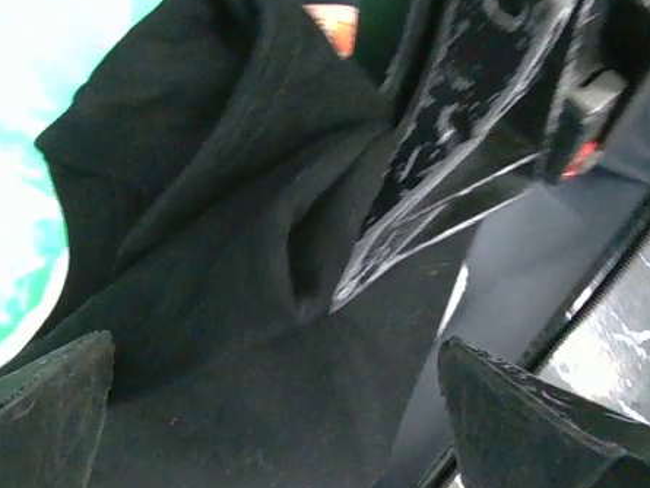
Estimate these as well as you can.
Depth to the surface at <586, 91>, please. Report lengths in cm. Round it.
=> 13 cm.
Depth to the surface at <563, 25>, please. Report lengths in cm. Round it.
=> 11 cm.
What depth does the camera see the surface at <34, 95> at, in cm? Round it.
=> 26 cm.
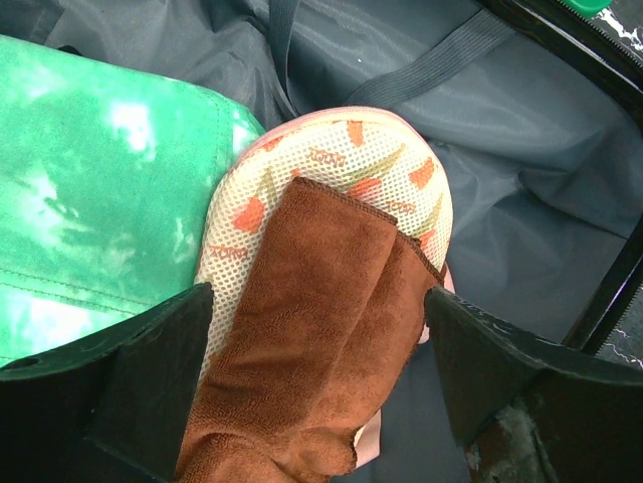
Depth to the surface at <459, 22>, please. Report lengths in cm. Round it.
=> 23 cm.
Depth to the surface at <505, 192>, please. Report lengths in cm. Round it.
=> 31 cm.
What depth does the camera see the surface at <473, 204> at, in cm? Round it.
=> 31 cm.
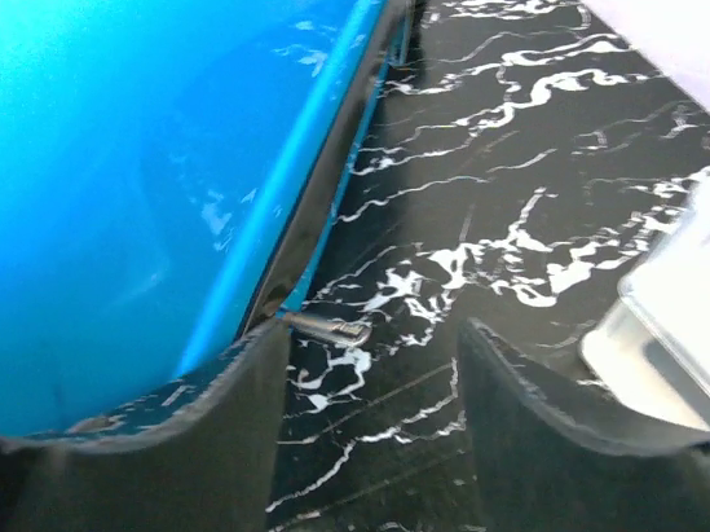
Depth to the surface at <355, 522>, please. Report lengths in cm. Round it.
=> 23 cm.
Depth to the surface at <182, 526>, please. Report lengths in cm. Round it.
=> 7 cm.
What depth does the camera see the surface at <432, 126> at, in cm? Round it.
=> 37 cm.
